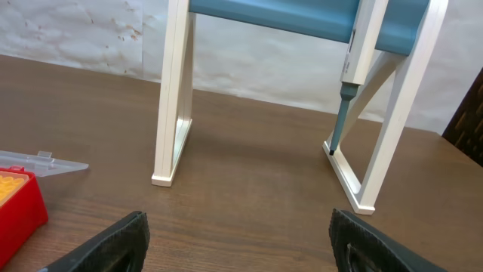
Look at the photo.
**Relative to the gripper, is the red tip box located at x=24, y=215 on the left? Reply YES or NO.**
YES

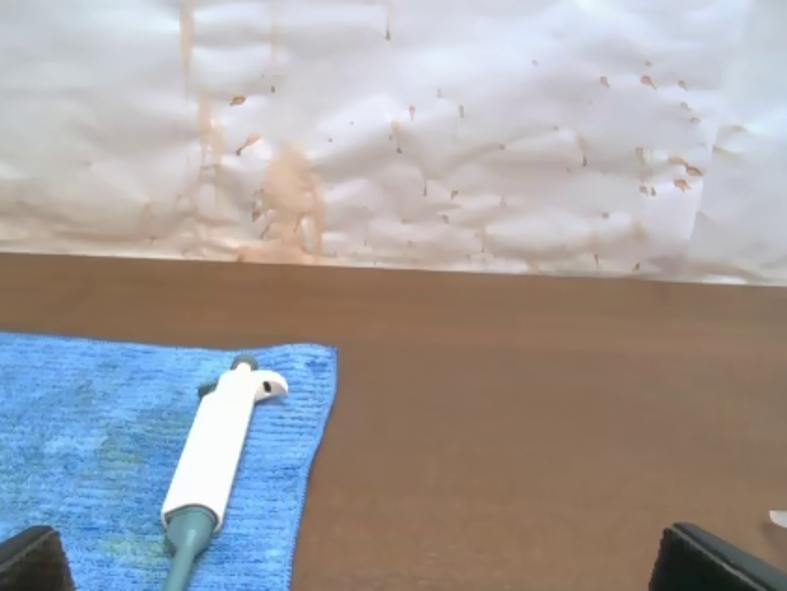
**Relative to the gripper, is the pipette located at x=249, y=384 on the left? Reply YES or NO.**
YES

